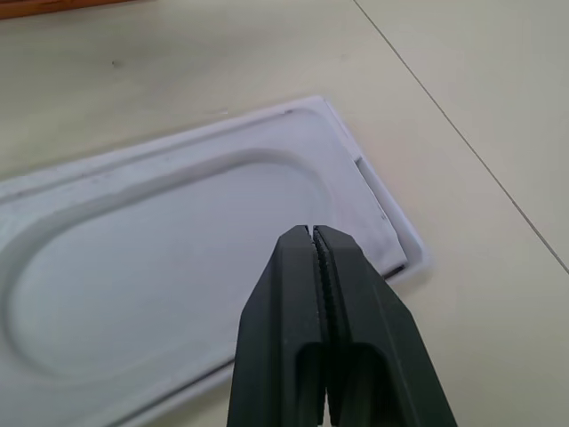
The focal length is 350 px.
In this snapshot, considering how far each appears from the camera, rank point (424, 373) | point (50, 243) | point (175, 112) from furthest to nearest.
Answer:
point (175, 112), point (50, 243), point (424, 373)

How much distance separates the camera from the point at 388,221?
16.1 centimetres

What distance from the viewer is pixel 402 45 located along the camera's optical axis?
0.811 ft

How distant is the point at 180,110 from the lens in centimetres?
17.8

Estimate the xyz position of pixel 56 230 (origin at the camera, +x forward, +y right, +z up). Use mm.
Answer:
(131, -84, -7)

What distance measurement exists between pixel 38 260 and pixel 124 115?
7.9 centimetres

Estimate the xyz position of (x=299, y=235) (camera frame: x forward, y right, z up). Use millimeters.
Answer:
(87, 5, -5)

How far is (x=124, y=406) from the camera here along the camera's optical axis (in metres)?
0.11

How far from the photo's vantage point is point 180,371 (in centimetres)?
11.4

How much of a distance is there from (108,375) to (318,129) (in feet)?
0.46

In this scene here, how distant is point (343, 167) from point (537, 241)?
0.12 m

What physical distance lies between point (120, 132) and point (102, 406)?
11.5 centimetres

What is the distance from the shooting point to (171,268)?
0.13 m

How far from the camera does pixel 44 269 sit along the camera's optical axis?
4.91 inches

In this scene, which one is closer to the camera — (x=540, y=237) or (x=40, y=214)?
(x=40, y=214)

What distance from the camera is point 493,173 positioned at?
206mm

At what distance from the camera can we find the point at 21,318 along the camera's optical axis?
0.12 meters

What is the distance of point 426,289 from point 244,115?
0.401 ft

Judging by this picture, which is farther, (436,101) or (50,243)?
(436,101)

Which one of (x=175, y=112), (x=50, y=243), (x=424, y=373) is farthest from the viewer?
(x=175, y=112)

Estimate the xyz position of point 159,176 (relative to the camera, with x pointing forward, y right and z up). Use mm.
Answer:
(148, -51, 15)

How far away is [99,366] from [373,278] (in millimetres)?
94
